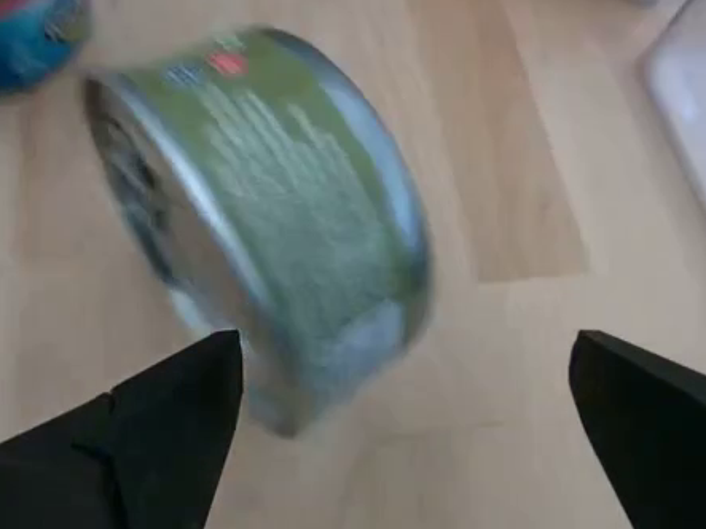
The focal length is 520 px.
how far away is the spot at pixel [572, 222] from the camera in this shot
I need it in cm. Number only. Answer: 19.7
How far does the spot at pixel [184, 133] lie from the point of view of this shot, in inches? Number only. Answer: 3.1
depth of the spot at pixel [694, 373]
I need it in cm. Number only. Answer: 8.2
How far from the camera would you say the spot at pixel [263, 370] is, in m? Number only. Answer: 0.099
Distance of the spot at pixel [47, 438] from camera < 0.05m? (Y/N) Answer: N
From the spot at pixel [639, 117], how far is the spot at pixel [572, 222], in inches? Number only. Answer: 3.0
